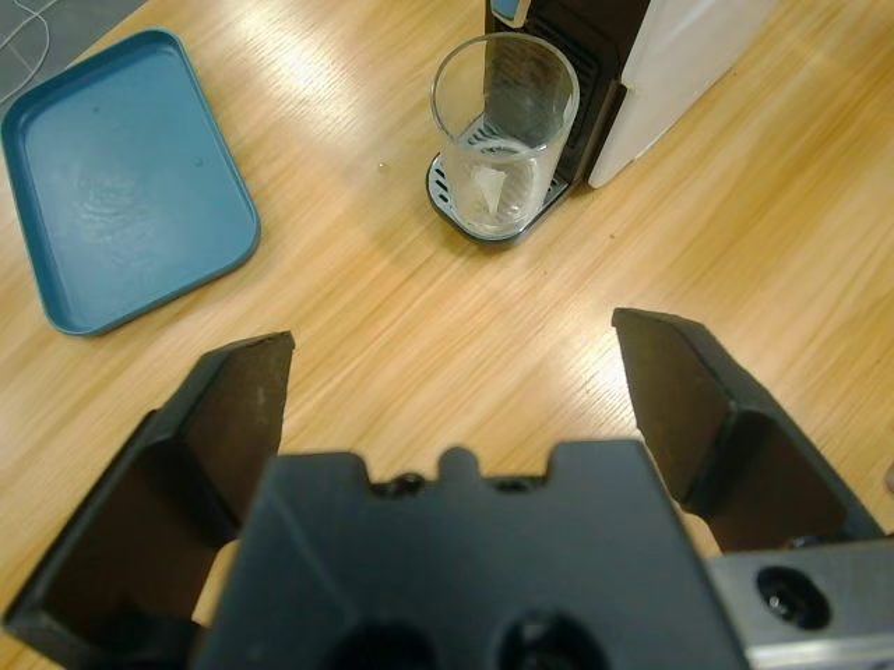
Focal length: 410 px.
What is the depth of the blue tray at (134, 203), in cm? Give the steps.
Actual size ≈ 17.0 cm
Edges: (21, 227), (221, 137)
Size in pixels = sqrt((221 - 21)^2 + (227 - 137)^2) = 219 px
Depth = focal length * actual size / size in pixels = 410 * 17.0 / 219 = 31.8 cm
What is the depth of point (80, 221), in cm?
31.9
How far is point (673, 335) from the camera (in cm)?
9.2
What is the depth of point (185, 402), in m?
0.08
